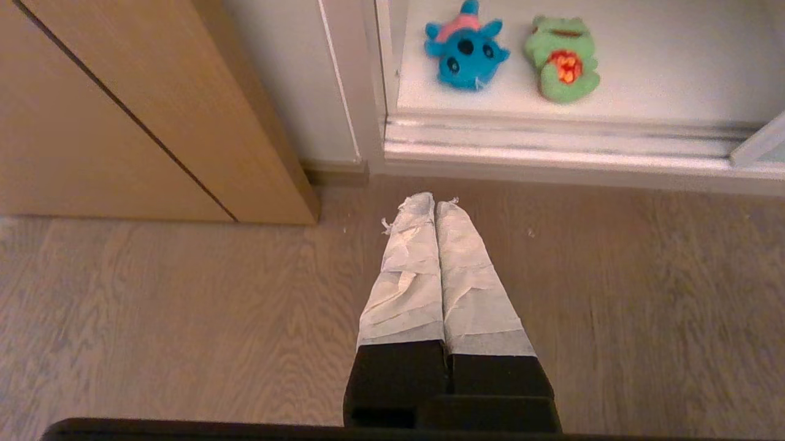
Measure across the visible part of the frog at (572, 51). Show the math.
True span: about 11.1 cm
Opposite edges: (534, 67), (594, 43)
Span in pixels = sqrt((594 - 534)^2 + (67 - 43)^2) = 65 px
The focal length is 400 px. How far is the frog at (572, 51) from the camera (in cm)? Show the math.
Distance = focal length * true span / span in pixels = 400 * 11.1 / 65 = 68.3 cm
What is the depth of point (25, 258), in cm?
74.8
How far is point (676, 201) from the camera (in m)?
0.737
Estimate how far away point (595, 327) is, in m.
0.654
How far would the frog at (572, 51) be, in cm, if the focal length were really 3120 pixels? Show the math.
Distance = focal length * true span / span in pixels = 3120 * 11.1 / 65 = 532.8 cm
